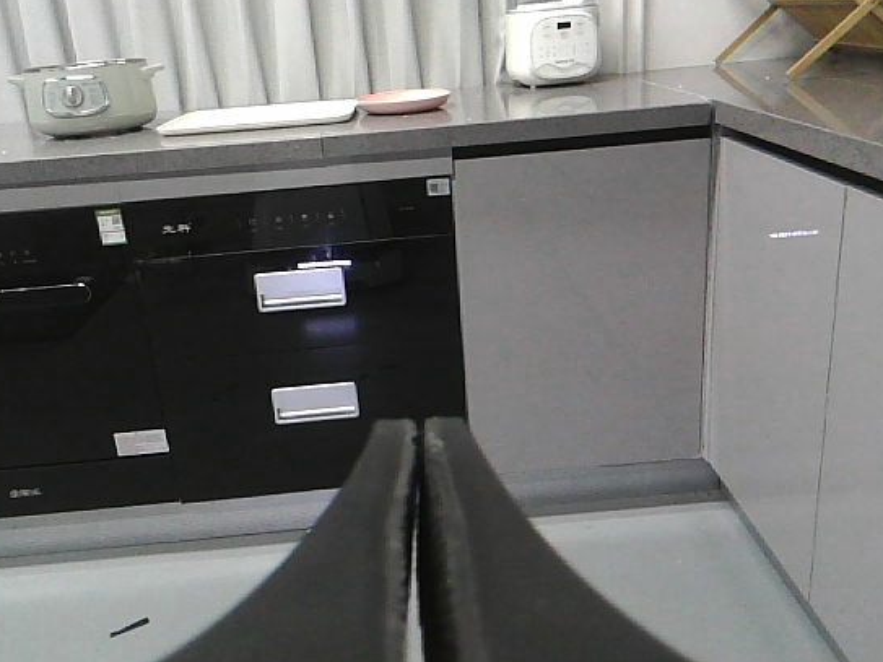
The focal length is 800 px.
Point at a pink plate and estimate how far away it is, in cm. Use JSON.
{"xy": [408, 100], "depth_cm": 159.8}
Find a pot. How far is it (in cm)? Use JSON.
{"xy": [83, 98], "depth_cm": 156.7}
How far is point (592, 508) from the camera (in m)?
1.700
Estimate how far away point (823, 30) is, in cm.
185.1
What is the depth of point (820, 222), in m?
1.095
